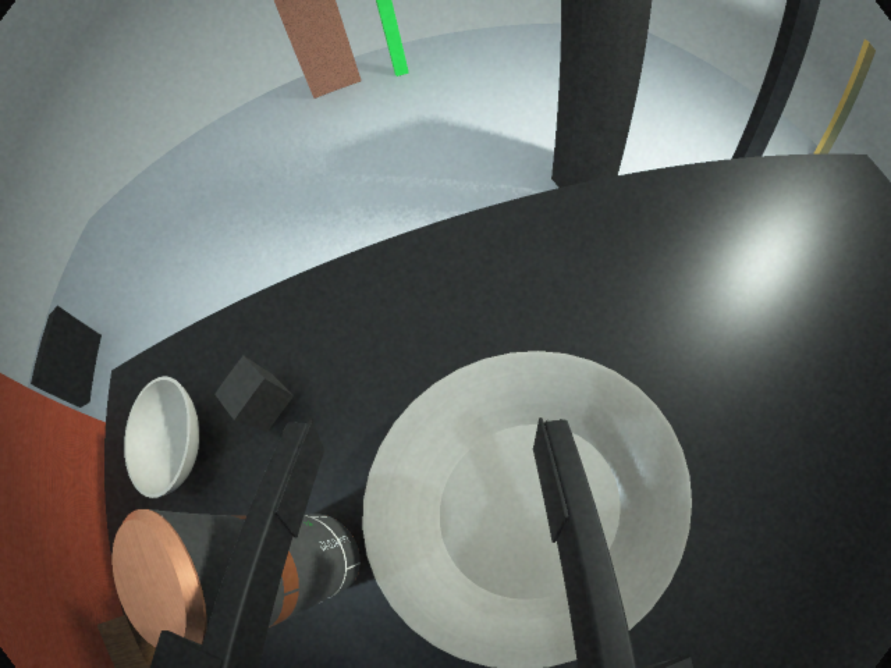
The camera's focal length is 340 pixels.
Query: I need to know which of the block at (252, 395) and the bowl at (160, 437) is closer to the gripper fingertips.
Result: the block
Query: Report the horizontal and vertical correction that brings the gripper in line with the plate at (489, 510).
Result: Needs 3.1 centimetres to the right and 9.6 centimetres down to point at the plate at (489, 510).
Query: Give the two-axis move, ignoring depth, that centers the gripper on the can at (201, 561).
Result: Translate 6.5 centimetres to the left and 1.5 centimetres down.
Query: Please give the horizontal and the vertical move that line up the jaws with the surface at (802, 437).
Result: Shift it 28.1 centimetres to the right and 6.7 centimetres down.
Query: Tell me whether the surface at (311, 327) is left or right of the end effector.
Result: I'm going with left.
Query: Question for the scene: gripper goes 4 centimetres ahead in its facing direction — is the plate at (489, 510) still beyond it?
Result: no
Query: How big is the gap between the gripper tips and the surface at (742, 393)?
Result: 23.3 centimetres, roughly.
Query: What depth would a depth sensor at the camera report for the surface at (311, 327)?
Result: Maybe 24.7 centimetres.
